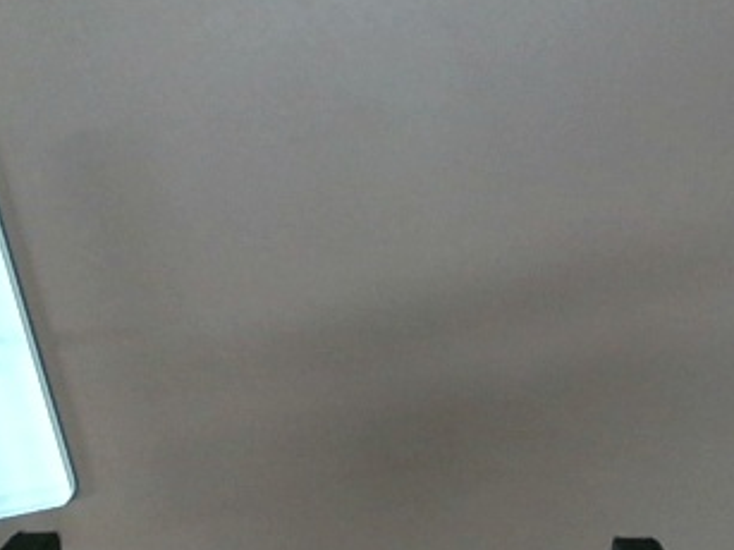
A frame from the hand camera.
In this image, the depth of point 462,424 is roughly 579 mm.
Measured point to point, point 586,510 and point 462,424 are 95 mm apart.
Measured from the camera, point 586,510 is 585 mm away.
Seen from the camera, point 82,3 lies at a depth of 543 mm.
Seen from the camera, point 338,166 lies at a depth of 551 mm.
From where the picture was taken, point 87,448 is about 601 mm away.
Point 51,142 sits 561 mm from the camera.
